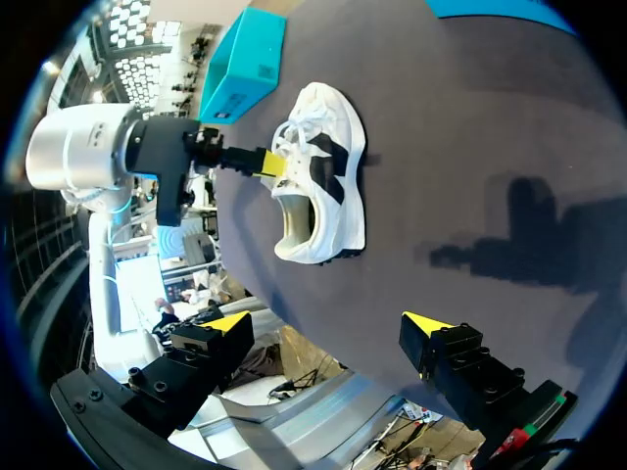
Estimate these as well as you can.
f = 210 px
> I'd like the distance from the camera to the shoe near <338, 196>. Roughly is fine.
10 in.
> Compared with the spot at <208, 283>, is the spot at <315, 239> closer to the camera? True or false?
True.
> what depth is the spot at <234, 290> at
Roughly is fine.
149 in.
> What's the as-the-crow-flies distance from the spot at <339, 69> to the shoe near <338, 196>? Roughly is fine.
10 in.
> what depth is the spot at <199, 95> at
Roughly is fine.
172 in.
> Along the viewing direction, how far away is the spot at <339, 69>? Roughly is fine.
11 in.
